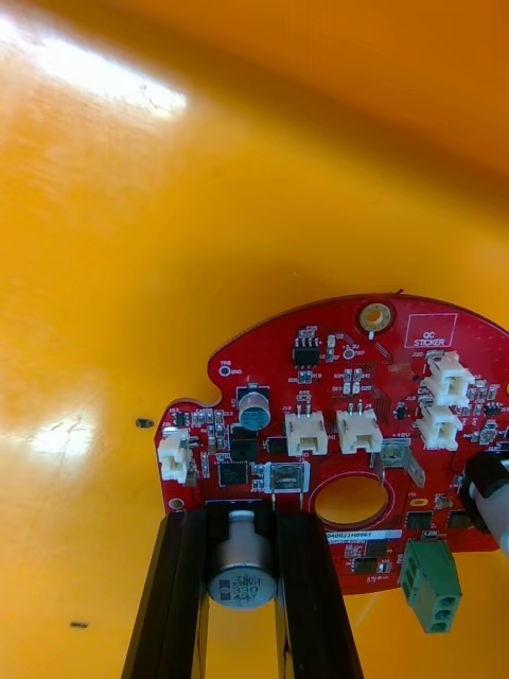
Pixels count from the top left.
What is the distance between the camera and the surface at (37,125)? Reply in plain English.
The surface at (37,125) sits about 8.6 centimetres away.
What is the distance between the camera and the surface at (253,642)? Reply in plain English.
The surface at (253,642) sits about 15.2 centimetres away.
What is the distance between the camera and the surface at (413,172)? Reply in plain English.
The surface at (413,172) sits about 9.6 centimetres away.
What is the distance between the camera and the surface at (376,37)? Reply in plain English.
The surface at (376,37) sits about 8.6 centimetres away.
